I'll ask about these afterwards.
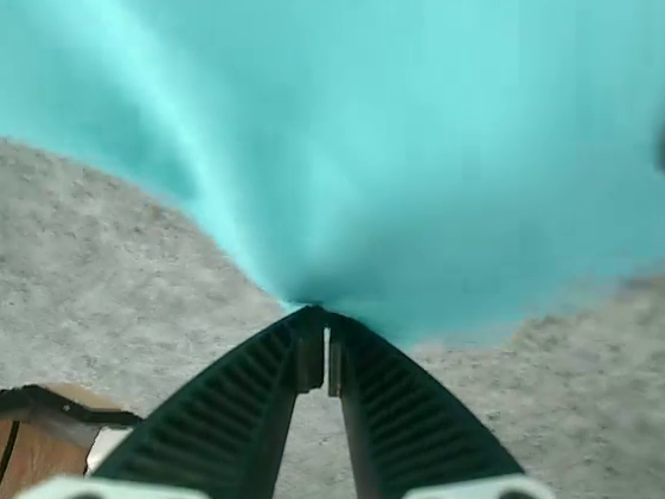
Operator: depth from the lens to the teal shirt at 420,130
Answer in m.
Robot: 0.11 m.
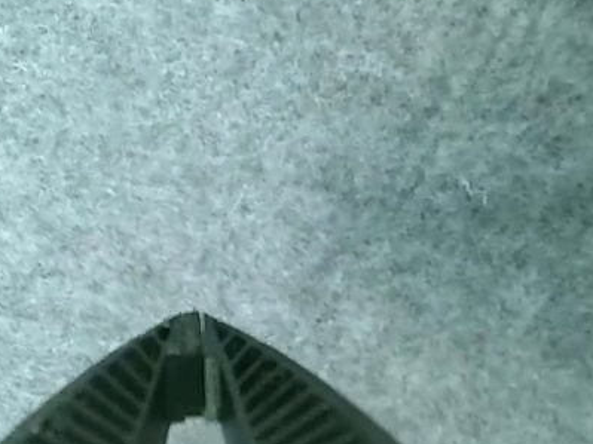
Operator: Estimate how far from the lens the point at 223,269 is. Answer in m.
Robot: 0.19 m.
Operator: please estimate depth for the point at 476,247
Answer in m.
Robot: 0.18 m.
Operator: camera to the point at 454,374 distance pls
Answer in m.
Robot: 0.19 m.
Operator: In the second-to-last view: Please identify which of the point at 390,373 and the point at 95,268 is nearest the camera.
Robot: The point at 390,373.
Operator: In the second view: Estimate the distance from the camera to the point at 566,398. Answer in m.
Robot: 0.19 m.
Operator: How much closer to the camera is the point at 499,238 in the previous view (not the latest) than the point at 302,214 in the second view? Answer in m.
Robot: 0.06 m.
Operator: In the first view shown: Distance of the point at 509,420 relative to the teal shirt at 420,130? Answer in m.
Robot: 0.12 m.
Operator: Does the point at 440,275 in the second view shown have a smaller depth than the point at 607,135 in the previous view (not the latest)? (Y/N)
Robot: N.
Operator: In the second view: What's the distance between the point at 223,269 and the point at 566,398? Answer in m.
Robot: 0.10 m.
